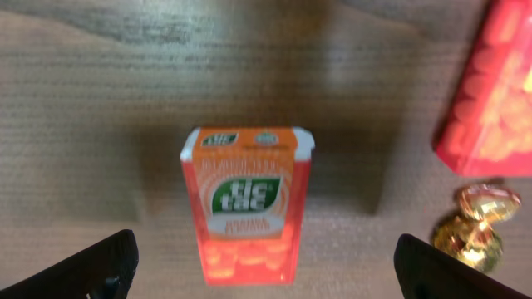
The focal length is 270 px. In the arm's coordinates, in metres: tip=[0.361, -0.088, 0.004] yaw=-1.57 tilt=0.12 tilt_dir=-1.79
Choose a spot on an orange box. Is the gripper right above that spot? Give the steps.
Orange box: pixel (247, 208)
Spot straight below the gripper: (260, 249)
Error right in the image ~ -0.004 m
Error up in the image ~ 0.021 m
Image right, in the arm's axes = (cos(yaw), sin(yaw)) = (cos(-1.57), sin(-1.57)) = (0.001, -1.000)
Image up, in the arm's axes = (-sin(yaw), cos(yaw)) = (1.000, 0.001)
Move = error right * image right + error up * image up = -0.004 * (0.001, -1.000) + 0.021 * (1.000, 0.001) = (0.021, 0.004) m
Target = tip + move = (0.361, -0.088) + (0.021, 0.004) = (0.382, -0.084) m
Distance to move = sqrt(0.021**2 + 0.004**2) = 0.021 m
Lined up (within 0.02 m)? 0.021 >= 0.02, so no
